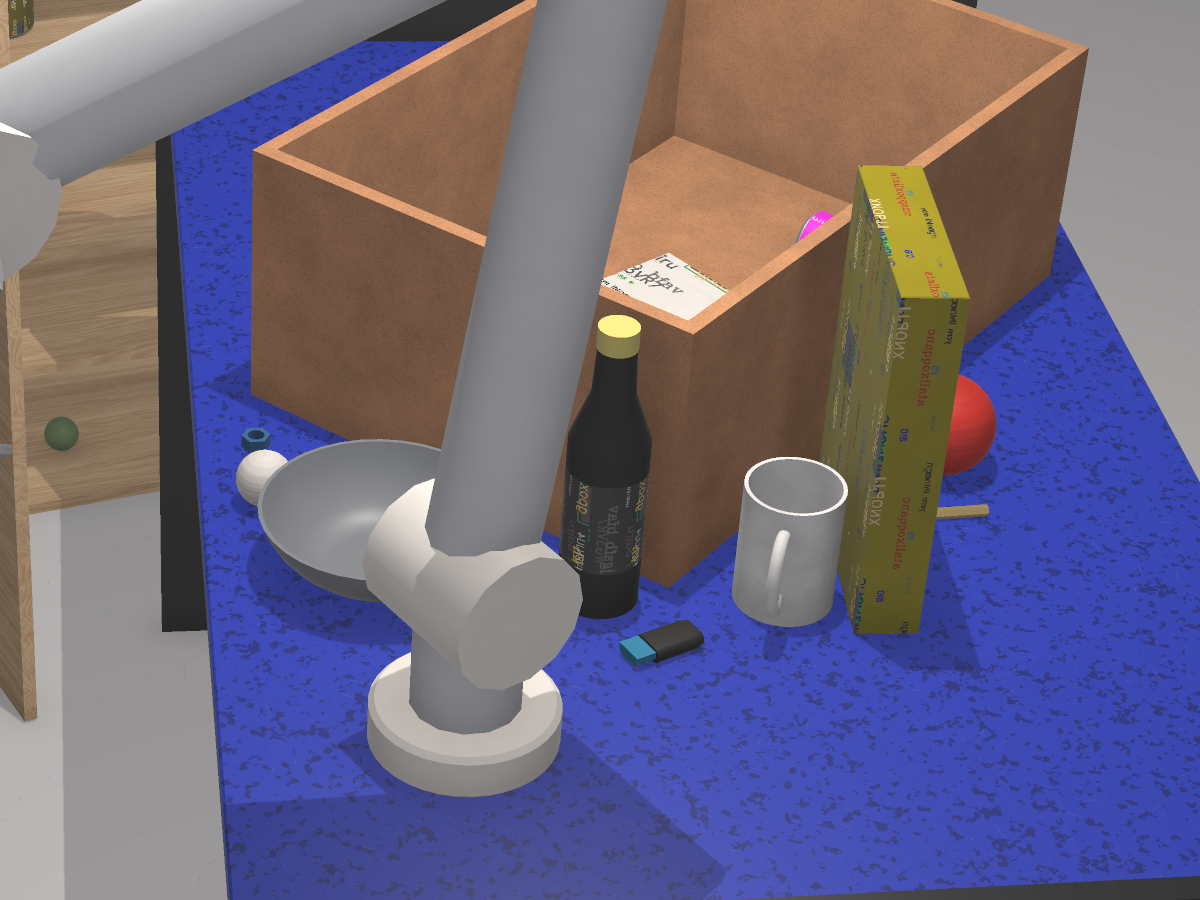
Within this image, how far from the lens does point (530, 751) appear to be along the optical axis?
81.87 inches

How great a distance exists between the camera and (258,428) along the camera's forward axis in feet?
7.927

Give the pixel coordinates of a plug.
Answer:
(662, 643)

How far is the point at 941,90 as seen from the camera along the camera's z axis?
8.808ft

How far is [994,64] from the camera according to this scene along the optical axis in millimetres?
2642

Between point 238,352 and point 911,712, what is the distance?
0.665m

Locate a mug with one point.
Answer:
(789, 541)

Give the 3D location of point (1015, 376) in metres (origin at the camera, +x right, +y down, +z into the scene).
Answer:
(0.343, -0.061, 2.575)

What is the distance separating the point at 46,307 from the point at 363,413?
1208 millimetres

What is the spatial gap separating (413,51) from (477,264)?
0.772 meters

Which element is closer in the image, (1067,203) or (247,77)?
(247,77)

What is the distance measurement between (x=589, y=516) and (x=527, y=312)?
31.3cm

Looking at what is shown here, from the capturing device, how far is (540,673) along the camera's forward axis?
2144mm

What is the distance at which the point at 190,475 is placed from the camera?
325.3 cm

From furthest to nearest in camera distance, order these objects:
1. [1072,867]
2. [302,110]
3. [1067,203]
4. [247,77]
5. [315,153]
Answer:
[1067,203] > [302,110] > [315,153] > [1072,867] > [247,77]

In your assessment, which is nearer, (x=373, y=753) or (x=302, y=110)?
(x=373, y=753)

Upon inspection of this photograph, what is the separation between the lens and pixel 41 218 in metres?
1.819

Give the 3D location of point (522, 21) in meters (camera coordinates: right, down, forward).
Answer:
(-0.064, -0.355, 2.582)

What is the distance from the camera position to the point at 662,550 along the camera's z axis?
2.283 metres
